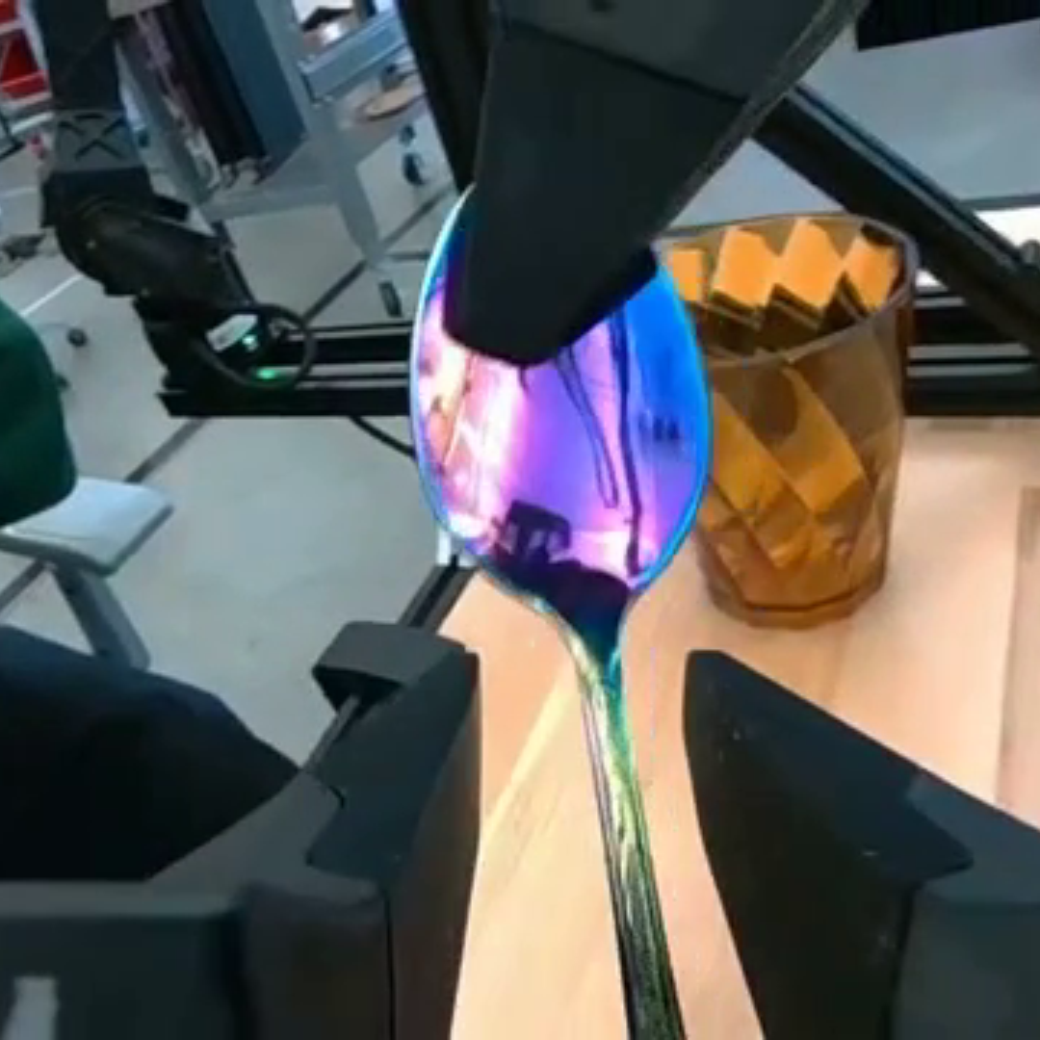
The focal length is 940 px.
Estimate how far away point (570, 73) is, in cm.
10.3
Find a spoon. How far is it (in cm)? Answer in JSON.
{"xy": [567, 434], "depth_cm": 11.5}
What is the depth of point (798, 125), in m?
0.322
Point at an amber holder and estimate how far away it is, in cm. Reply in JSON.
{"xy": [801, 420], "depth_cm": 26.3}
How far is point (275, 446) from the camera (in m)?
2.222
